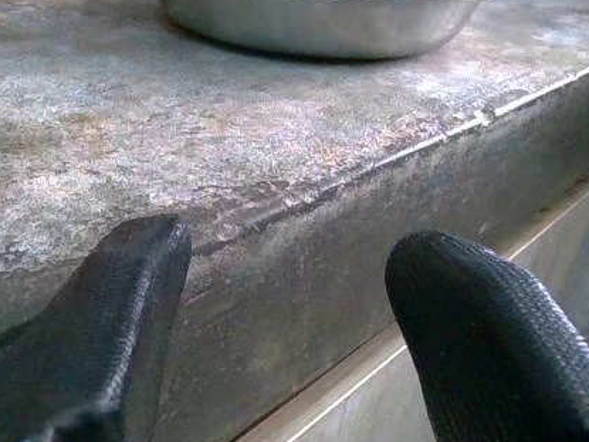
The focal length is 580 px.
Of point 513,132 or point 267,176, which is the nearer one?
point 267,176

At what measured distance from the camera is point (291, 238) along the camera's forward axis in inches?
5.64

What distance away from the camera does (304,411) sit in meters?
0.199

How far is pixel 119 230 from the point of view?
102 mm

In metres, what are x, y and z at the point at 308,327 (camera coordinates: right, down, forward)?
(0.004, 0.031, 0.172)

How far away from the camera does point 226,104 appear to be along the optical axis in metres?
0.184

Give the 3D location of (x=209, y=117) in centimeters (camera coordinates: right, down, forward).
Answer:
(-2.6, -3.2, 17.3)

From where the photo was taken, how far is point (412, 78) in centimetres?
22.5

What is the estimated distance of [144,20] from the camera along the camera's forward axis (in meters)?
0.265

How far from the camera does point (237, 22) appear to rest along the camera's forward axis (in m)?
0.219

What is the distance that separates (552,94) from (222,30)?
0.133 m

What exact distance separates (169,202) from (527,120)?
0.153m

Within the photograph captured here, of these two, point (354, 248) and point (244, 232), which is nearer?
point (244, 232)

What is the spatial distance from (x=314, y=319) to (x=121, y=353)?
11.2cm

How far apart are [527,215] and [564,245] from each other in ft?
0.334

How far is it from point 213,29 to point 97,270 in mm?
166

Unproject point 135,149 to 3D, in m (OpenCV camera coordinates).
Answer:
(-0.042, -0.019, 0.150)

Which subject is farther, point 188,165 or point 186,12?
point 186,12

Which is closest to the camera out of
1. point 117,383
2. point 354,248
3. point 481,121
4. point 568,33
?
point 117,383

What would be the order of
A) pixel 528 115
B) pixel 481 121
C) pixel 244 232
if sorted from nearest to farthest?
pixel 244 232
pixel 481 121
pixel 528 115

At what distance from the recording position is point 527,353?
6.7cm

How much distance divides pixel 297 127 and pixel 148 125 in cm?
4.4

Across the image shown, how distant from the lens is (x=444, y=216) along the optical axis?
0.679ft
